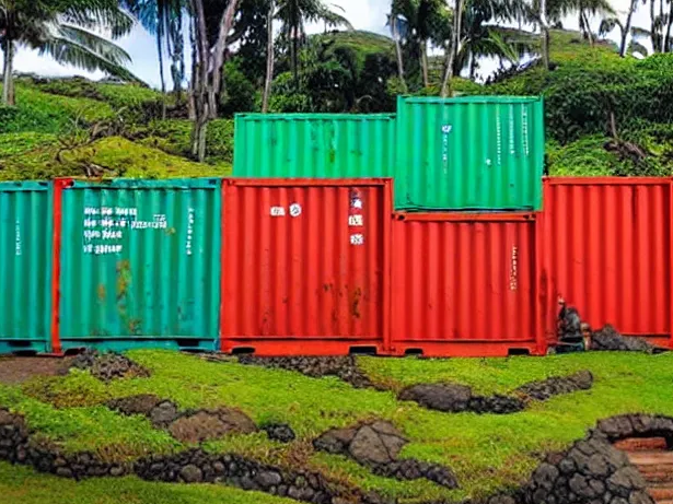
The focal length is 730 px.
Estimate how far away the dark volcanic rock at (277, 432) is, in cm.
737.1
